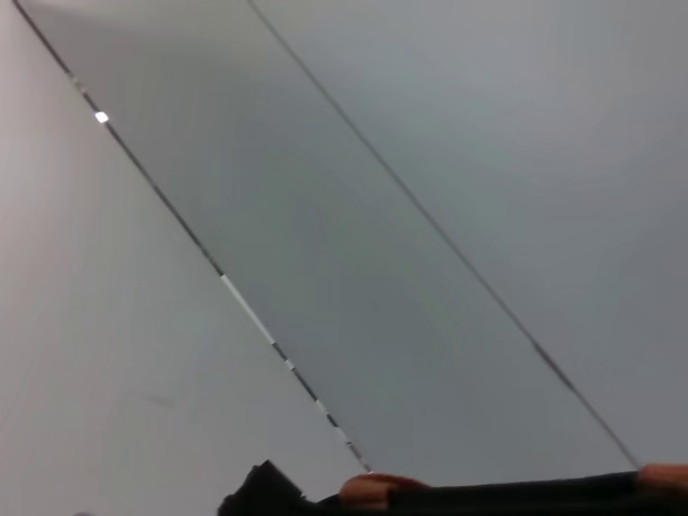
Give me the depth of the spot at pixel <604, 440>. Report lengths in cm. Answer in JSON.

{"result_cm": 59.2}

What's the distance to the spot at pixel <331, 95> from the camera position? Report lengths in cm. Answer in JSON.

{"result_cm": 61.6}

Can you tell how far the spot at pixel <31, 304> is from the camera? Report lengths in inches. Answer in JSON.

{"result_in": 33.4}

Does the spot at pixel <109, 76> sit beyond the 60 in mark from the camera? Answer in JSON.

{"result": false}

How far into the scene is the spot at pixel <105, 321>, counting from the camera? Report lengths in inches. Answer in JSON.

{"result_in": 34.3}

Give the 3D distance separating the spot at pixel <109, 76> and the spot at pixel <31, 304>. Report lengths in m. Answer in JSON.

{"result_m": 0.326}

